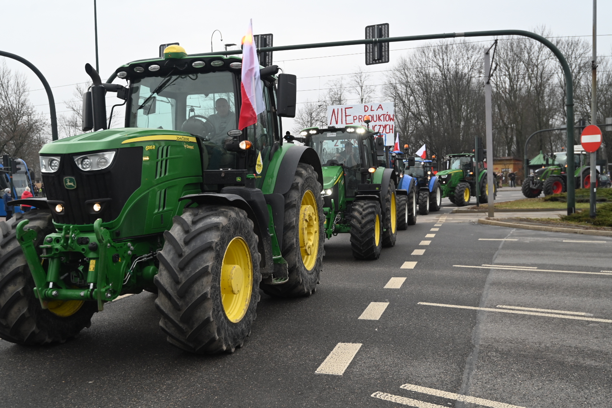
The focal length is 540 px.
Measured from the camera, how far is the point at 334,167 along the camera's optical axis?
10.0 metres

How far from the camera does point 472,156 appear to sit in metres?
26.1

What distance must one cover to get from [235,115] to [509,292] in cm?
387

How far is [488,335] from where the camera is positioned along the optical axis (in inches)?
186

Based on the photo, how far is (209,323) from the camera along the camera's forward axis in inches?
154

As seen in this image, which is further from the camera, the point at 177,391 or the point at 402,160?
the point at 402,160

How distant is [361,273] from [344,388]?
449cm

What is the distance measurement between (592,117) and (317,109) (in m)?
31.4

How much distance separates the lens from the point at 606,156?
5378 centimetres

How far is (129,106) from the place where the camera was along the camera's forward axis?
17.6 ft

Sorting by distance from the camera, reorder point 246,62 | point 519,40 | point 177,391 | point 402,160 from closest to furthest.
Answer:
point 177,391, point 246,62, point 402,160, point 519,40

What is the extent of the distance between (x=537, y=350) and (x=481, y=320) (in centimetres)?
93

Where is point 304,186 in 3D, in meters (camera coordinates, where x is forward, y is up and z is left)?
(6.20, 0.20, 0.02)

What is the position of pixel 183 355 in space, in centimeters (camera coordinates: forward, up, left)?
(430, -121, 98)

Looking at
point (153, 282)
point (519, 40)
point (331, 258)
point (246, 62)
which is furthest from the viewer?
point (519, 40)

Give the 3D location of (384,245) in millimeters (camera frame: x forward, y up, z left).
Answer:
(11055, -857, -1602)

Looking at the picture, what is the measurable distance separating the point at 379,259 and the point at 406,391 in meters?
5.92

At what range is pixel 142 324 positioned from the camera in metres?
5.29

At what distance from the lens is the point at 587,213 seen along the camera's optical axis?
14.2m

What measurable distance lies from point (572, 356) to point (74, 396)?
3.64 meters

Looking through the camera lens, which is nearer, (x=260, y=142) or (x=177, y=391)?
(x=177, y=391)

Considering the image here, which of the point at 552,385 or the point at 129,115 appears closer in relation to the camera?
the point at 552,385

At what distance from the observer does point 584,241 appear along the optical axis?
36.1 feet
